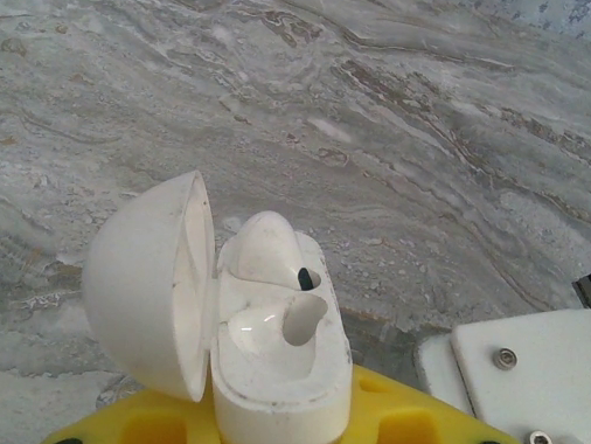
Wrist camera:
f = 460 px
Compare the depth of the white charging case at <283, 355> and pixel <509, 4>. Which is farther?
My answer is pixel <509, 4>.
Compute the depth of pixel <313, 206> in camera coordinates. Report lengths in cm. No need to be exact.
Roughly 27 cm from the viewpoint.
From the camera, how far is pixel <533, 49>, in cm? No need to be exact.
The camera is 54 cm from pixel <533, 49>.
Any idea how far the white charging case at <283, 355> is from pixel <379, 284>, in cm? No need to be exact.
About 19 cm, straight-line.
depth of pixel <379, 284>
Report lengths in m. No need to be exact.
The camera is 0.25 m from pixel <379, 284>.
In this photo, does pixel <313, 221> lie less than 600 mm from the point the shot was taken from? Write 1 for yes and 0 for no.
1
